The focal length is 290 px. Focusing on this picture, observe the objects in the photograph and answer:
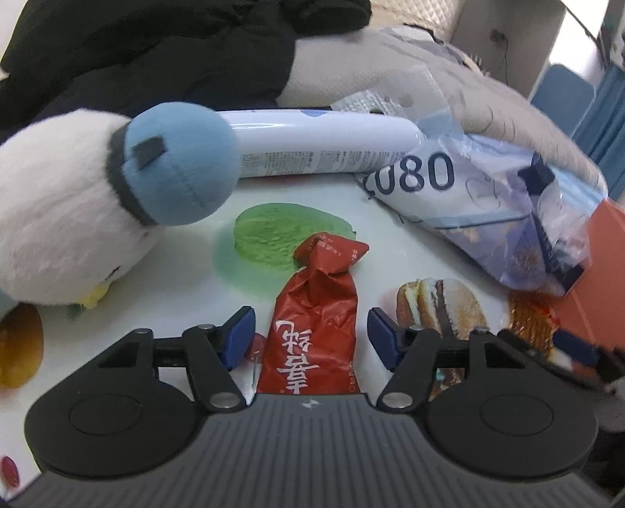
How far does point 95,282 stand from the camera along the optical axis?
0.377ft

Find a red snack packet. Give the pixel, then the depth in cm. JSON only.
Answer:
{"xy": [313, 313], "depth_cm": 15.2}

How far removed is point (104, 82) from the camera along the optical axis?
0.195 metres

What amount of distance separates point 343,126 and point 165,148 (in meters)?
0.165

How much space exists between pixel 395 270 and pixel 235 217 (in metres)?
0.124

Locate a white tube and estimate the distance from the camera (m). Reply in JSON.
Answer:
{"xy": [320, 149], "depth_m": 0.226}

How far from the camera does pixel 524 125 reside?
1.420 feet

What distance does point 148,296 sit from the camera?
6.19 inches

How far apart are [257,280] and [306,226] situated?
0.060m

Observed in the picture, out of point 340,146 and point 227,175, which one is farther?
point 340,146

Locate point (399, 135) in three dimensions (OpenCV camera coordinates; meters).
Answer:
(0.076, -0.096, 0.233)

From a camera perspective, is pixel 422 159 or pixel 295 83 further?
pixel 295 83

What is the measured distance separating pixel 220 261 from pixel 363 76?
294mm

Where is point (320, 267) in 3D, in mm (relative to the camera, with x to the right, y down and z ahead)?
(5, 12, 158)

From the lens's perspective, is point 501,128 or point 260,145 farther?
point 501,128

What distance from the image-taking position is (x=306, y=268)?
163mm

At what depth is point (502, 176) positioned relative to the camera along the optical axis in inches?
7.15

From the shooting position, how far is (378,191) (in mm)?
248

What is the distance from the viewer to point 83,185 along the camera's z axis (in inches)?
3.49
